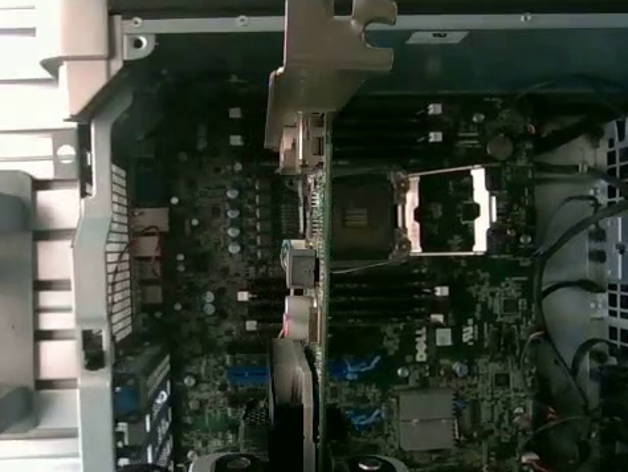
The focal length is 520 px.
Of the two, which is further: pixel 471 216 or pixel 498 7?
pixel 471 216

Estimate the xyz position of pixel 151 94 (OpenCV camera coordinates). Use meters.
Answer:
(-0.100, -0.086, 0.317)

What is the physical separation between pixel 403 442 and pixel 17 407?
302 mm

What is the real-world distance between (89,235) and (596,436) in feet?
1.226

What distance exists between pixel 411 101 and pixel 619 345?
0.827ft

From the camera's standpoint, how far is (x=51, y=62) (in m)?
0.246

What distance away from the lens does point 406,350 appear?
16.16 inches

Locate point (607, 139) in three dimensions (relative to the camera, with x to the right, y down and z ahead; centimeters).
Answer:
(23.4, -7.6, 44.0)

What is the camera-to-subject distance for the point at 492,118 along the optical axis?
0.422m

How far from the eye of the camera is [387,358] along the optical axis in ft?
1.340

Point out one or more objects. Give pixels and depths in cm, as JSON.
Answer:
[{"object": "motherboard", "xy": [207, 273], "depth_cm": 39.3}, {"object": "gpu", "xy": [296, 444], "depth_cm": 12.7}]

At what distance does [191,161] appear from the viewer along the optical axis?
39.5 cm

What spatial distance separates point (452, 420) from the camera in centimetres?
40.7

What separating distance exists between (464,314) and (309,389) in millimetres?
307

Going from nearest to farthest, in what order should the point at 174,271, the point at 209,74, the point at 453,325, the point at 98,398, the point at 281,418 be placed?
the point at 281,418, the point at 98,398, the point at 209,74, the point at 174,271, the point at 453,325

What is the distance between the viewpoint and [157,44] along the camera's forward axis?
0.835ft

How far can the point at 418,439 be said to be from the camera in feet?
1.326

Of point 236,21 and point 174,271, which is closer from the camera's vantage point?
point 236,21
